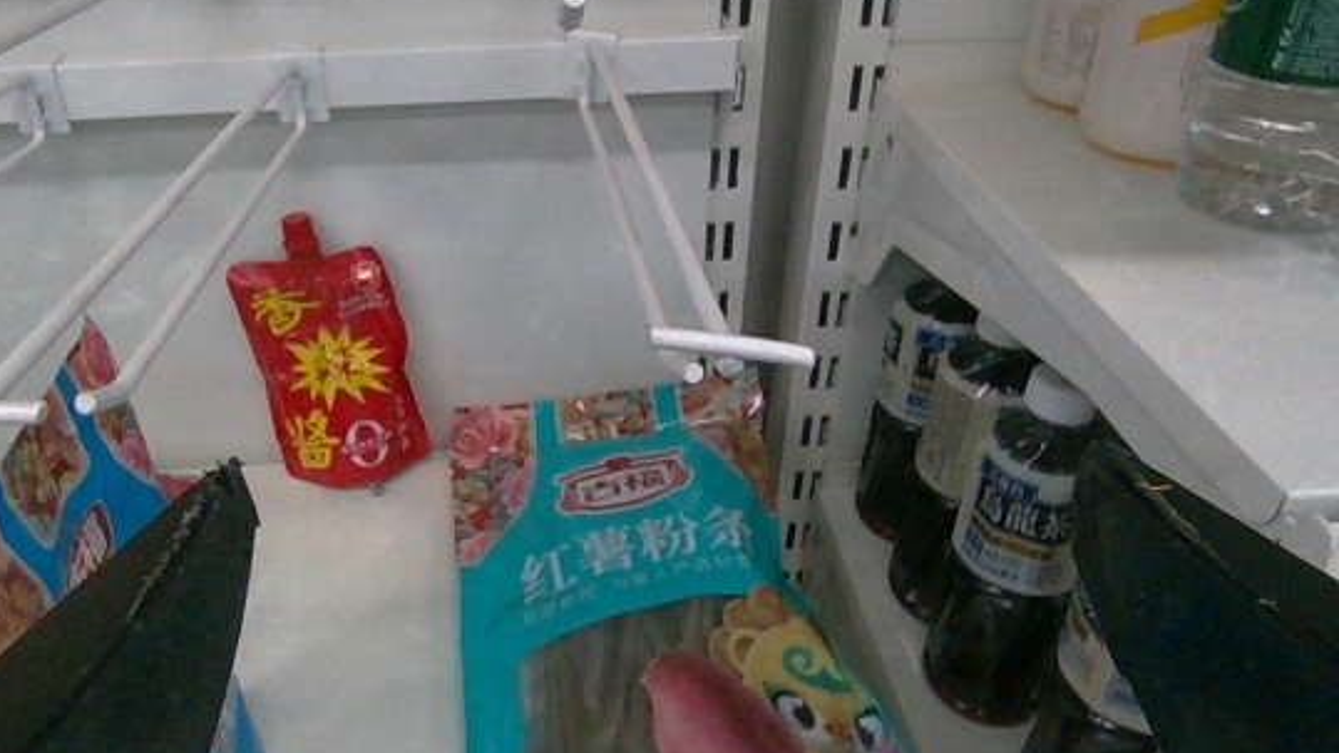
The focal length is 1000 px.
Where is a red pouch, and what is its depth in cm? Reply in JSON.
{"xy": [321, 316], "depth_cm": 59.2}
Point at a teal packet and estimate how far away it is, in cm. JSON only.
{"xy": [662, 702], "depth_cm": 43.6}
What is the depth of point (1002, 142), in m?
0.479
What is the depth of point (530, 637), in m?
0.494
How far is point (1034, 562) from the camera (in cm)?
47.5
